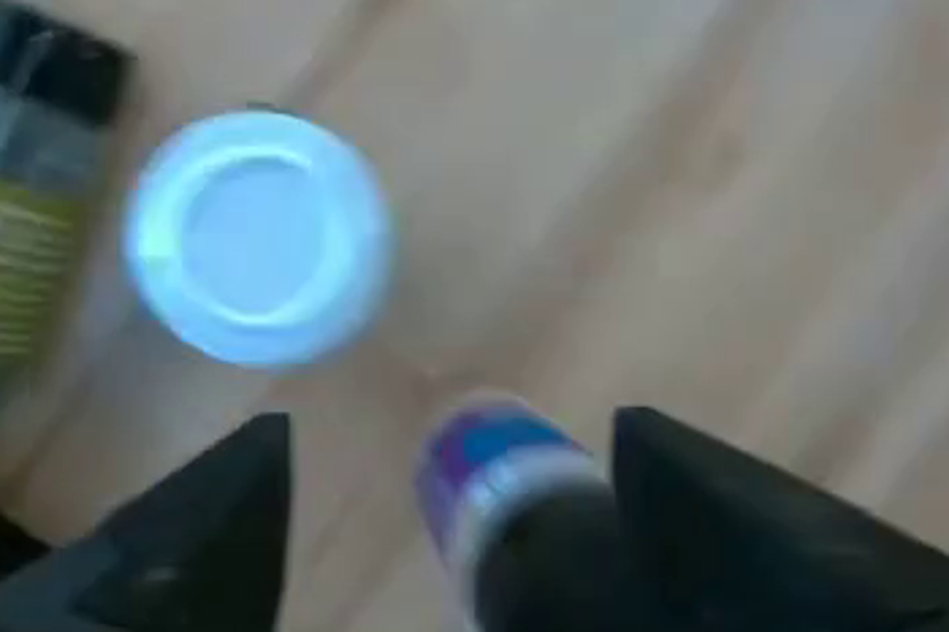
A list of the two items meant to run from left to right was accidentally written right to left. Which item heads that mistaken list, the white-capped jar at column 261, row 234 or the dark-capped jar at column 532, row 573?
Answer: the dark-capped jar
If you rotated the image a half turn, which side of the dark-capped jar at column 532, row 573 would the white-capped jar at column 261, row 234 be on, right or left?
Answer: right
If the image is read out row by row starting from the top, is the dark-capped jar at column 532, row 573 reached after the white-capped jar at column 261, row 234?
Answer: yes
